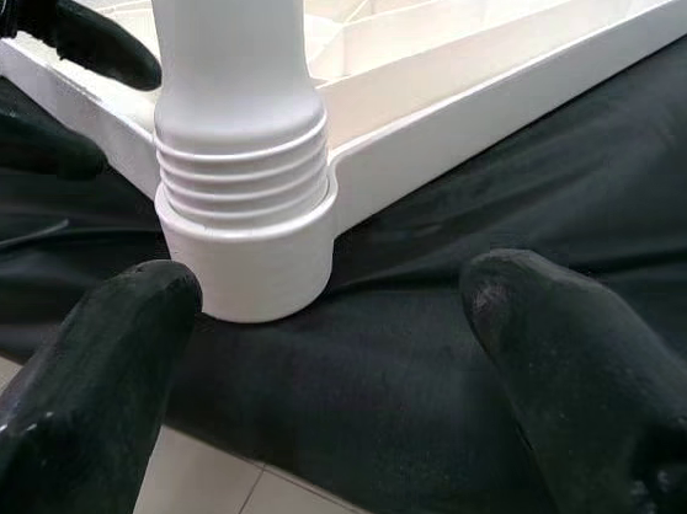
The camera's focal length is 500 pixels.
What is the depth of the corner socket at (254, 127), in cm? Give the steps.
Actual size ≈ 4.7 cm
Opposite edges: (155, 132), (326, 124)
Size in pixels = √((326 - 155)² + (132 - 124)²) = 171 px
Depth = focal length · actual size / size in pixels = 500 · 4.7 / 171 = 13.7 cm
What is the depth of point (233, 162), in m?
0.13
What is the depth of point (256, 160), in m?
0.13
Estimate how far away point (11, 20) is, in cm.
22.0
